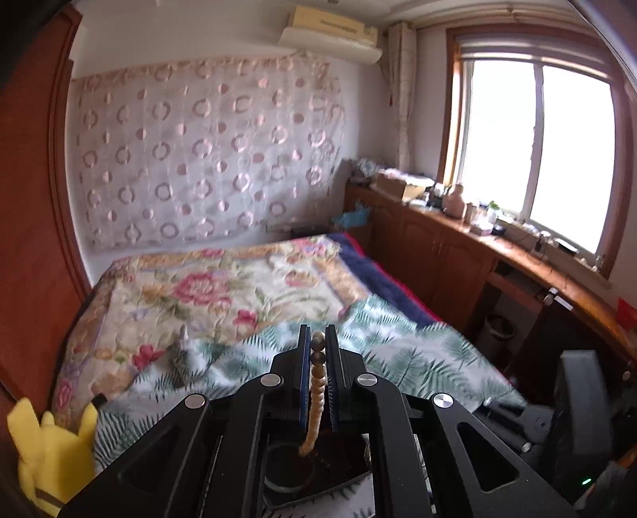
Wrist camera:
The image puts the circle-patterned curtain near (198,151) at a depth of 1.52 m.
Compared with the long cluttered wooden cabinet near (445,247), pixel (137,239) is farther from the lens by 0.23 m.
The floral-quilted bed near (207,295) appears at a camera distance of 0.96 m.
